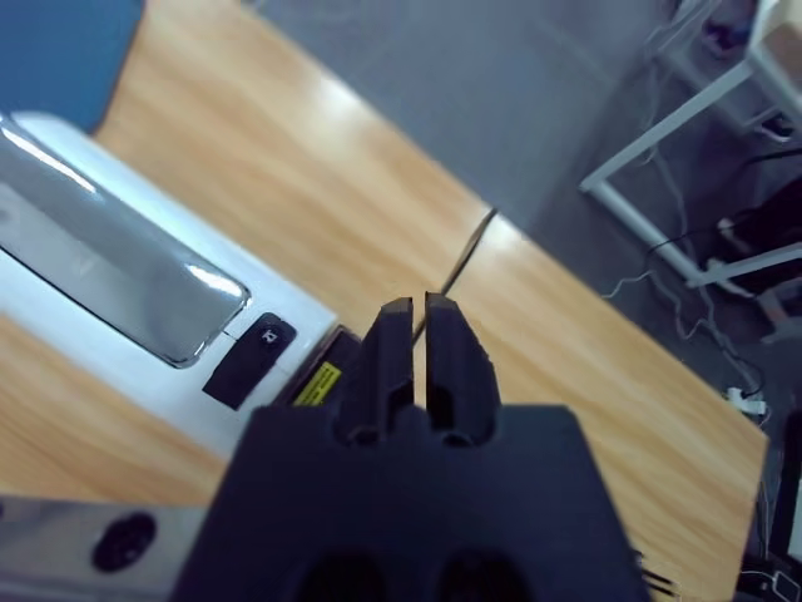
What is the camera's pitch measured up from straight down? 23°
